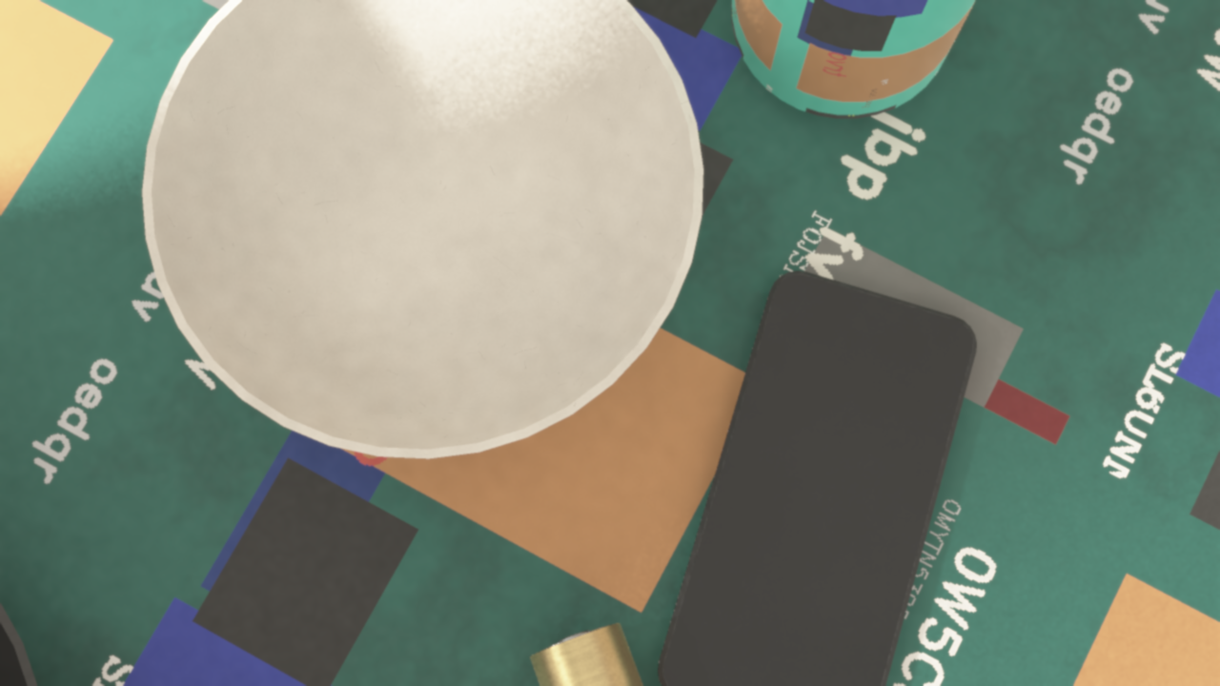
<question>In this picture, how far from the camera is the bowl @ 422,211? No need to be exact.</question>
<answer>62 cm from the camera.</answer>
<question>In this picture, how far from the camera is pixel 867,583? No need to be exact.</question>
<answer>59 cm from the camera.</answer>
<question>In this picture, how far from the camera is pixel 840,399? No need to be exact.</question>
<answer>60 cm from the camera.</answer>
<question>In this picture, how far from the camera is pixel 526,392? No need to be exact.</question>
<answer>58 cm from the camera.</answer>
